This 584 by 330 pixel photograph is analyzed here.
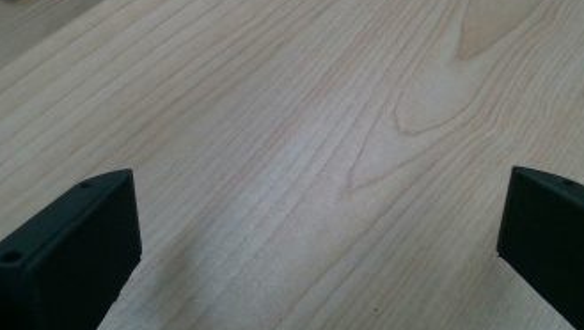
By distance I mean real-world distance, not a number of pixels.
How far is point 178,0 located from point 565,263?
6.23 inches

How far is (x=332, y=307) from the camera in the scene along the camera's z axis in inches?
4.30

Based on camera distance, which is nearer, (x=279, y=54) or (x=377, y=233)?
(x=377, y=233)

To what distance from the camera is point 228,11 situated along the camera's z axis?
6.21 inches

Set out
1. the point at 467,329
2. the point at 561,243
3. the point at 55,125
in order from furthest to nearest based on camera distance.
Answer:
the point at 55,125 > the point at 467,329 > the point at 561,243

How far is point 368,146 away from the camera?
13.2cm

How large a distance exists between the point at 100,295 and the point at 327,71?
106 millimetres

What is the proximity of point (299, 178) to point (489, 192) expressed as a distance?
61 millimetres

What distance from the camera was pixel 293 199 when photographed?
4.83 inches

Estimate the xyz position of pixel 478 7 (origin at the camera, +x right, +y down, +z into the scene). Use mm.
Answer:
(77, -65, 161)

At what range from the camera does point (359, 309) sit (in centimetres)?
10.9

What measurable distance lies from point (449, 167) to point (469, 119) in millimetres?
21

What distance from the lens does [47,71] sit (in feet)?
0.467

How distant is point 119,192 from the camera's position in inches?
3.12

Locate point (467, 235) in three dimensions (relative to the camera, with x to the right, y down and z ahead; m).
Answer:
(0.053, 0.021, 0.119)

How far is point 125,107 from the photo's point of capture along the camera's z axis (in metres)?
0.136

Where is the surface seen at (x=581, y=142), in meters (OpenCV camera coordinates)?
(0.099, -0.008, 0.134)

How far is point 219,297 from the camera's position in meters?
0.110

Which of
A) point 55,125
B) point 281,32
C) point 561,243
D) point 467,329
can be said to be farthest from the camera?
point 281,32

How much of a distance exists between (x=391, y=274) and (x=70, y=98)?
0.126 metres

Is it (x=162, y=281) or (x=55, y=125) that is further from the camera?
(x=55, y=125)

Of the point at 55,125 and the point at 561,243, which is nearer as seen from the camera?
the point at 561,243

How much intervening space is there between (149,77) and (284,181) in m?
0.066
